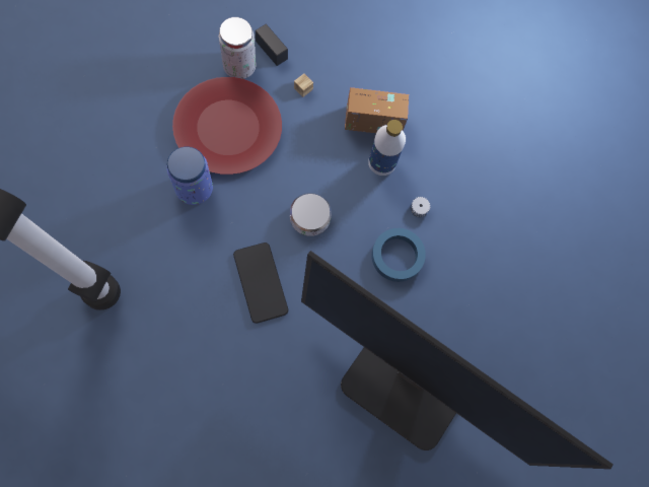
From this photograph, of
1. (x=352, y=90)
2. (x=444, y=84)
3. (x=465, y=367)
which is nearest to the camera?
(x=465, y=367)

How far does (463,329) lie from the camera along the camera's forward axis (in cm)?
135.2

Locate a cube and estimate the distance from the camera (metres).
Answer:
(303,85), 1.460 metres

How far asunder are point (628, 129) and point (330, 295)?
2.917 feet

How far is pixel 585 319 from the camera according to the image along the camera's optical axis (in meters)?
1.374

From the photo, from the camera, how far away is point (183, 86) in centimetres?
147.4

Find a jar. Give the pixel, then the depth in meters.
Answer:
[190, 176], 1.278 meters

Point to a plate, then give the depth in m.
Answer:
(228, 124), 1.450 m

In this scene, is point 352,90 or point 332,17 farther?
point 332,17

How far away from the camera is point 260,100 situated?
146.3 centimetres

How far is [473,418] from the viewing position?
3.816 feet

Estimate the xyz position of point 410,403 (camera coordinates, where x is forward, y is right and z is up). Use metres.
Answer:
(1.292, 0.166, -0.309)

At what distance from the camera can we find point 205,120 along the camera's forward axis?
4.756 feet

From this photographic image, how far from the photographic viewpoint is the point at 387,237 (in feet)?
4.511

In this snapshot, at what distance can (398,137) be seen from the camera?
1.308 metres

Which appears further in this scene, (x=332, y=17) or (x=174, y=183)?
(x=332, y=17)

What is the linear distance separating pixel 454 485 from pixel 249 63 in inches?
37.45

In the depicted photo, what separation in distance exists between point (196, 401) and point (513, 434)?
0.585 metres

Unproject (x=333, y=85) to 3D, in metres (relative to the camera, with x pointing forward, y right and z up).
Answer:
(1.499, 0.019, 0.352)

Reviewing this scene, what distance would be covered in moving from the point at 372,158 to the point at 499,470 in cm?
66.7
